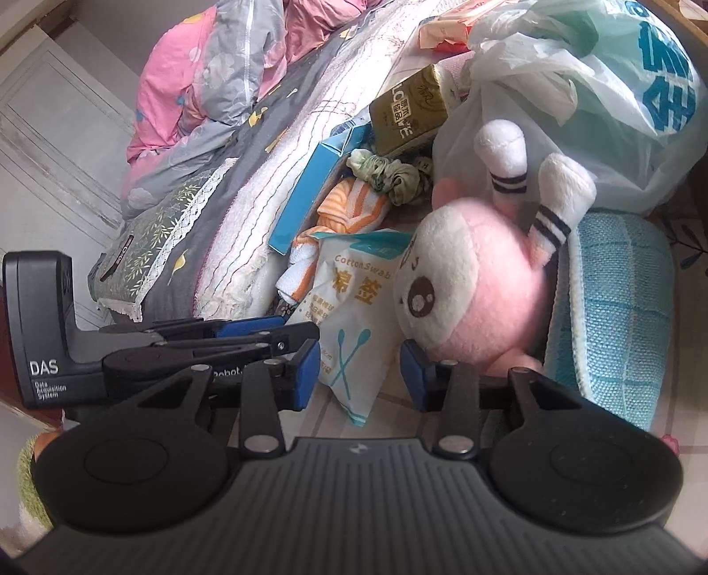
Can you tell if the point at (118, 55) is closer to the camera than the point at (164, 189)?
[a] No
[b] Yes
a

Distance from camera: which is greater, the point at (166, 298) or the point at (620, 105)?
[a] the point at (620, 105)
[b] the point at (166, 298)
b

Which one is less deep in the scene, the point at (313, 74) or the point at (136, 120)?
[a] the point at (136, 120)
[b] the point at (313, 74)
b

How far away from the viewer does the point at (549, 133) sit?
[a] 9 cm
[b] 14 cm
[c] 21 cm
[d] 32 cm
b

